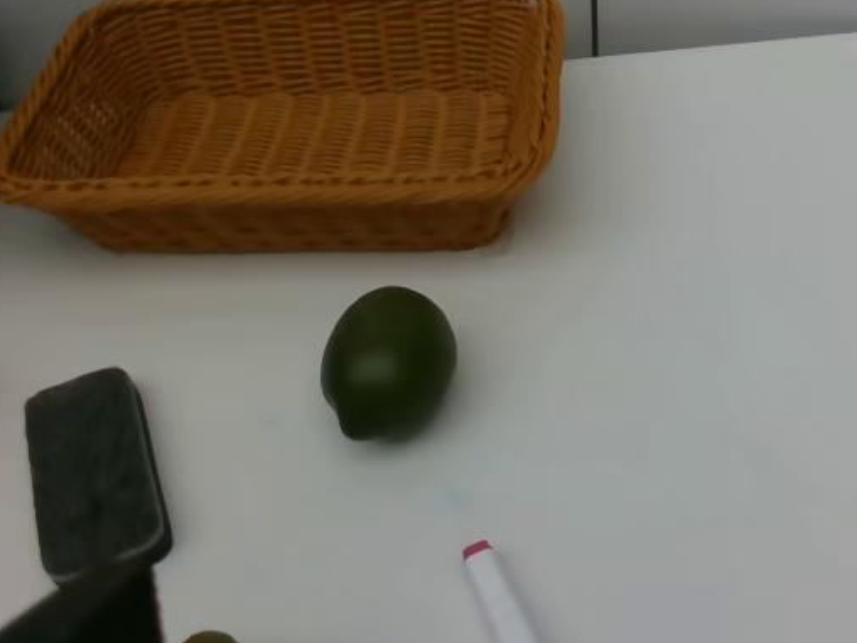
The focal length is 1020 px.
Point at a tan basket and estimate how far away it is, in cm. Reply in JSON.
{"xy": [291, 120], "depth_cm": 65.2}
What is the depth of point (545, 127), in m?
0.52
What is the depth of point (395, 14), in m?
0.64
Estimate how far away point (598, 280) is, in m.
0.53
